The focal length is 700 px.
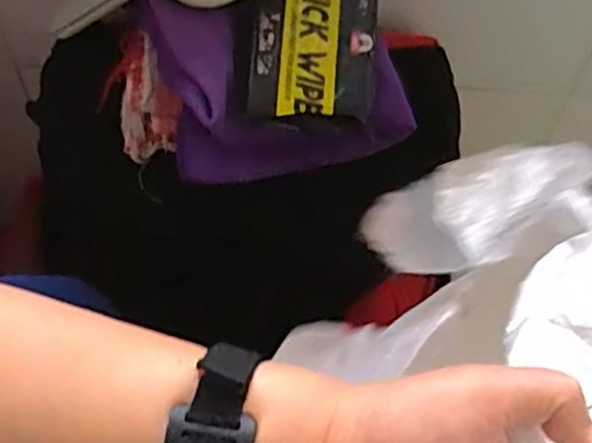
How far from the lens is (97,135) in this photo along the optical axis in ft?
1.65

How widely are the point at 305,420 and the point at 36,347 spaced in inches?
4.40

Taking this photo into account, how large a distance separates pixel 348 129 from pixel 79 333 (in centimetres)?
21.7

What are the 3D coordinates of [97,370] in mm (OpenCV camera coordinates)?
(-80, 60, 279)

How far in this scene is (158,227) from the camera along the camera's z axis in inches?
22.26

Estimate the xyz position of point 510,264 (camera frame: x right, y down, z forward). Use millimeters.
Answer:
(107, 22, 364)

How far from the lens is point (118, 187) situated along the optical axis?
0.54 m

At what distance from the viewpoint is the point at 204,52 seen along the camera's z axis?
1.384 feet

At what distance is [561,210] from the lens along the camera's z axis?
350 mm

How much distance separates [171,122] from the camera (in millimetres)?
454

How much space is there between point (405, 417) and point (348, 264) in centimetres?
35.6

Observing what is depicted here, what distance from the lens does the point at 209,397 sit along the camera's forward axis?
0.901 ft

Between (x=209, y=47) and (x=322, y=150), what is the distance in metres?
0.09

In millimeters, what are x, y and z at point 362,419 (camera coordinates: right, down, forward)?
(24, 75, 266)

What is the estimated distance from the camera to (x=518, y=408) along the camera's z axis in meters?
0.26

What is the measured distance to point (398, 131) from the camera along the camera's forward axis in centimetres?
44.2
